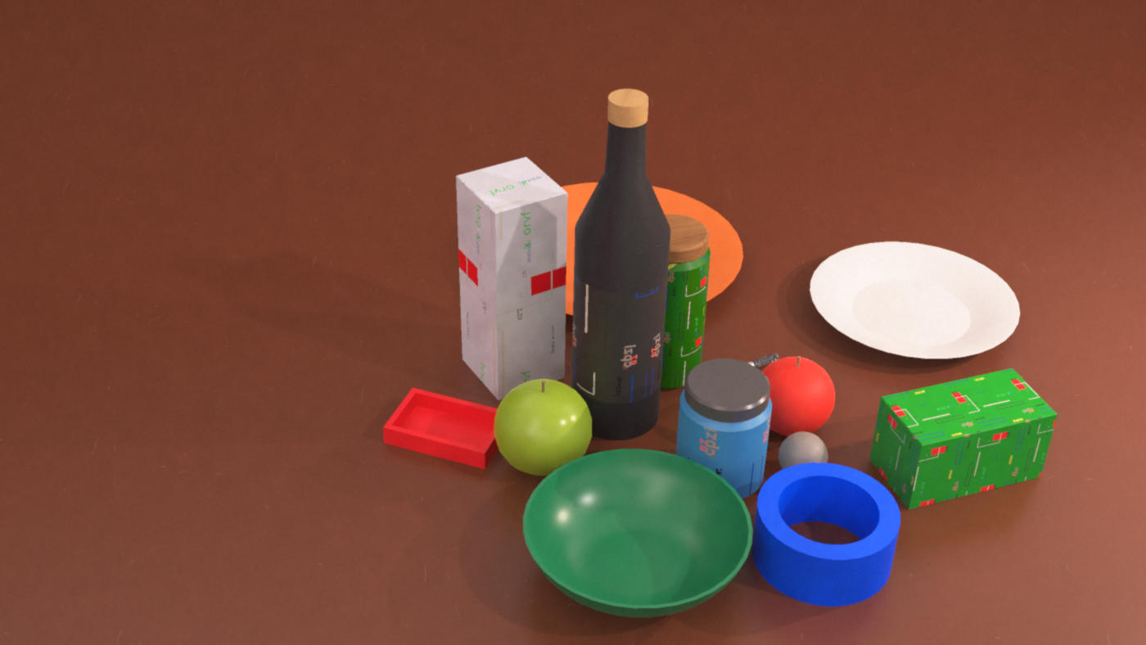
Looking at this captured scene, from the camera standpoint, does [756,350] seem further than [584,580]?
Yes

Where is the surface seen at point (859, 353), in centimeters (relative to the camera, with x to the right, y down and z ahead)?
(26.3, 2.8, 132.5)

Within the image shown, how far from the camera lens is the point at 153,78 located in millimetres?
1761

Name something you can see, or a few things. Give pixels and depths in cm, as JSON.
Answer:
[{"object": "bowl", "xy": [637, 532], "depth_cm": 112.2}, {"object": "bottle", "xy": [621, 283], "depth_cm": 112.5}]

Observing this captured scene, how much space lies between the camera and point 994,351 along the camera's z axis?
133.1 centimetres

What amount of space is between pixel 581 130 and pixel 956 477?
69.1 cm

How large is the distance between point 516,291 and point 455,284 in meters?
0.214

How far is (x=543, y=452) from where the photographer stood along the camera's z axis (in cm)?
113.7

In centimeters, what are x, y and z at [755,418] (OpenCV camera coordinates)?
(14.2, 7.4, 111.5)

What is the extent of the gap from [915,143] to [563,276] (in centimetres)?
61.6

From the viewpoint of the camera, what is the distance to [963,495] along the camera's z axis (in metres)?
1.166

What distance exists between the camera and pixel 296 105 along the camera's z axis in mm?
1709

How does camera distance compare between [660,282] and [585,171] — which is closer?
[660,282]

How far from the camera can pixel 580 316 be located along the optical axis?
1.165 m

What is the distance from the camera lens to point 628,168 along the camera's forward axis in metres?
1.091

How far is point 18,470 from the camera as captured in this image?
1.175m

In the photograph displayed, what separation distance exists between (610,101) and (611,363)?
0.221 metres
